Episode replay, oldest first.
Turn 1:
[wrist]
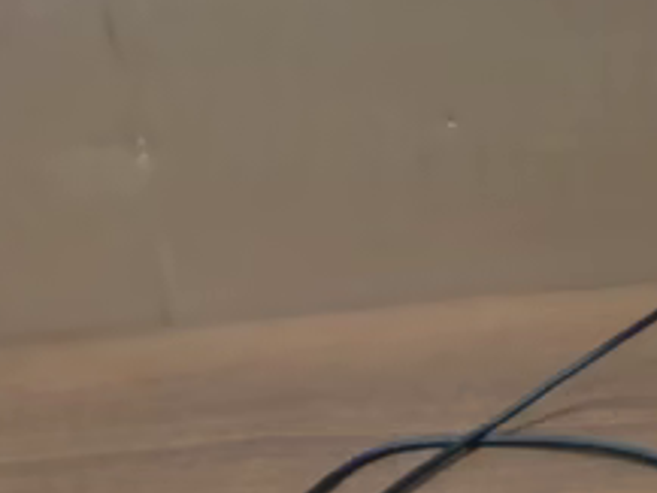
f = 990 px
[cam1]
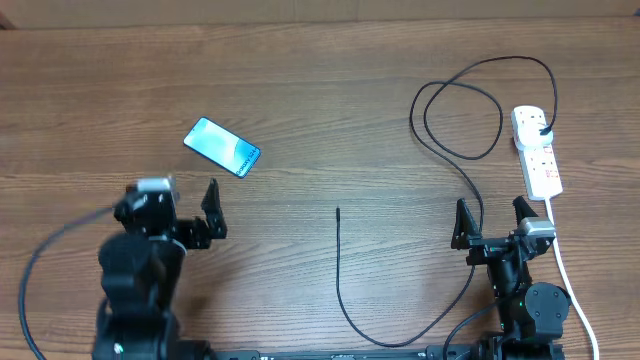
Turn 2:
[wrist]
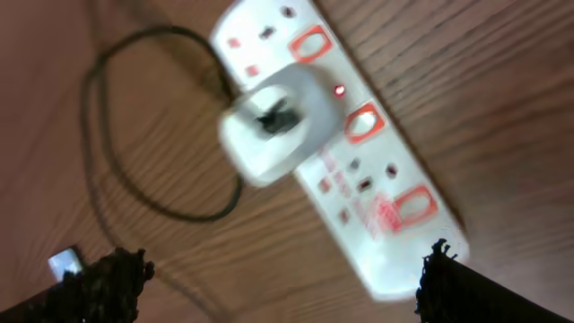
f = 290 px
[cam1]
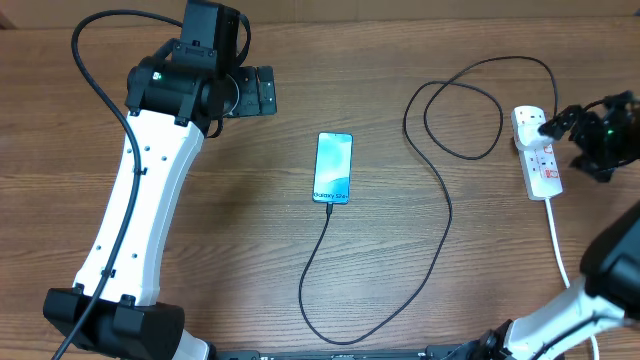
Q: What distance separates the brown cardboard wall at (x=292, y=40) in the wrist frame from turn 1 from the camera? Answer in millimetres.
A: ~599 mm
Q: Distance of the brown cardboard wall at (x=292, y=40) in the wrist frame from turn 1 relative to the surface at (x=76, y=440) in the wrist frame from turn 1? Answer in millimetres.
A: ~264 mm
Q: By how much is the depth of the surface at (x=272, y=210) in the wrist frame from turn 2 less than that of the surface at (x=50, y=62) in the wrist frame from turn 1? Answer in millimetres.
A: 379 mm
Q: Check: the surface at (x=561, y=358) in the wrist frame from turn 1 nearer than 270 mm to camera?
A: no
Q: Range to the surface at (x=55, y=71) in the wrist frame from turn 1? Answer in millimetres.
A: ~616 mm
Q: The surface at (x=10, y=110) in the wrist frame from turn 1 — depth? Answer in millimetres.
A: ~627 mm
